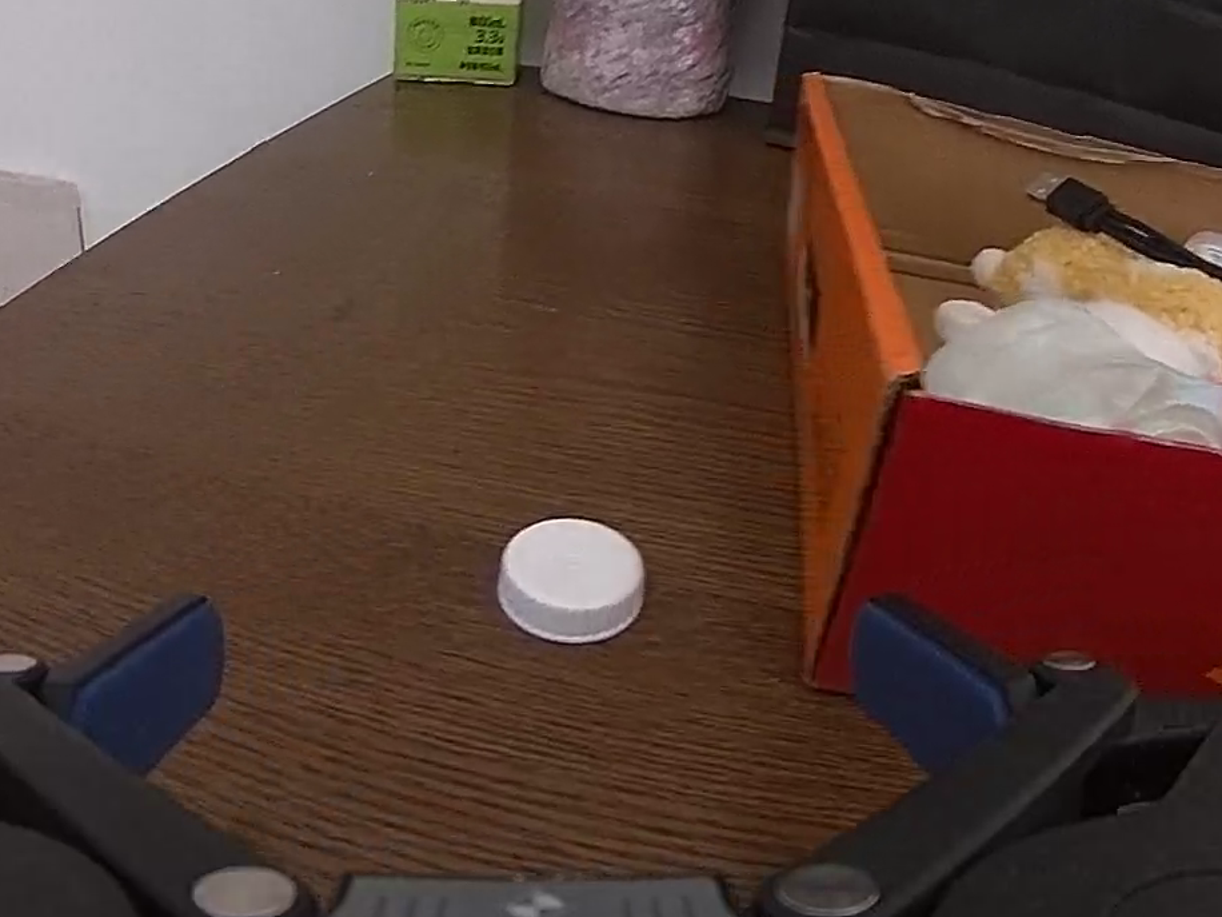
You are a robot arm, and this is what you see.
### The white cap at (x=571, y=579) wider than 6 cm? Yes or no?
No

### In the frame, is the white cap at (x=571, y=579) to the right or to the left of the plush toy?
Left

### With the white cap at (x=571, y=579) as the reference, is the red-and-orange box at (x=1149, y=559) to its left or right in the image?
Right

### If someone dragged the red-and-orange box at (x=1149, y=559) to the plush toy, would that drag bring the object closer to the camera or farther from it?
Farther

### Is the white cap at (x=571, y=579) down or up from the plush toy, going by the image?
Down

### What vertical direction in the picture is the red-and-orange box at (x=1149, y=559) from the plush toy, up or down?
Down

